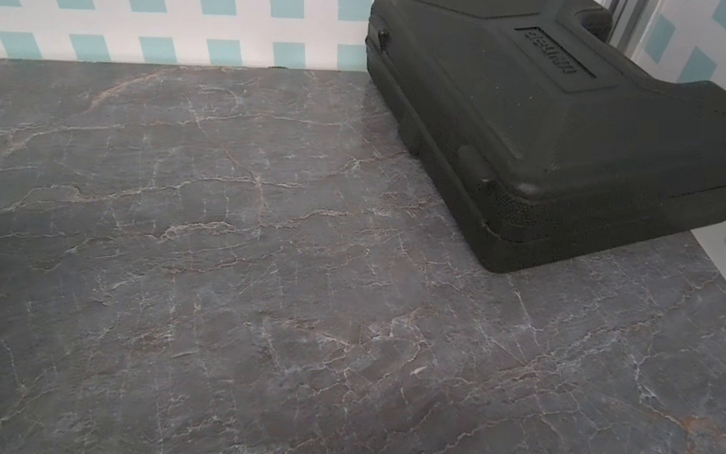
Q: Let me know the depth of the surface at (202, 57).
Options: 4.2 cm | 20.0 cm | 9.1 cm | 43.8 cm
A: 43.8 cm
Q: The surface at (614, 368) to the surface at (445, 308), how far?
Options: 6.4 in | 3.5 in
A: 3.5 in
